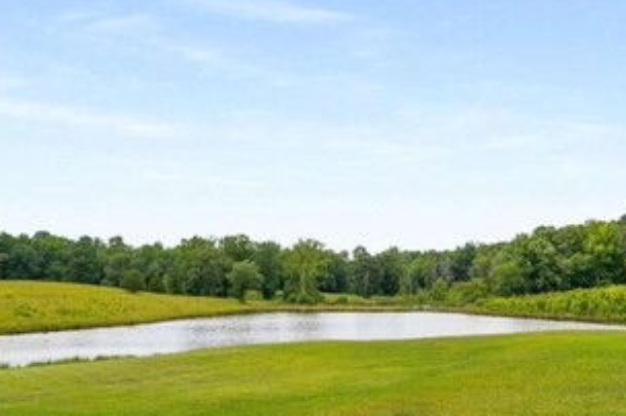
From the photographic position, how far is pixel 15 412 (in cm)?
1754

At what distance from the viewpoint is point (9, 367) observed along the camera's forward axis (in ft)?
112

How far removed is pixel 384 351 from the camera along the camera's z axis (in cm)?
2984

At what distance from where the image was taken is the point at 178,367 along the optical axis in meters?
28.1

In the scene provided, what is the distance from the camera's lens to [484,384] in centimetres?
1933

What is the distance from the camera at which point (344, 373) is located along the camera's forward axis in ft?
77.8

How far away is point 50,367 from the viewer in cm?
3109

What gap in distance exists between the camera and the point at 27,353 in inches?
1801

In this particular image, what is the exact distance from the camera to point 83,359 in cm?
3977
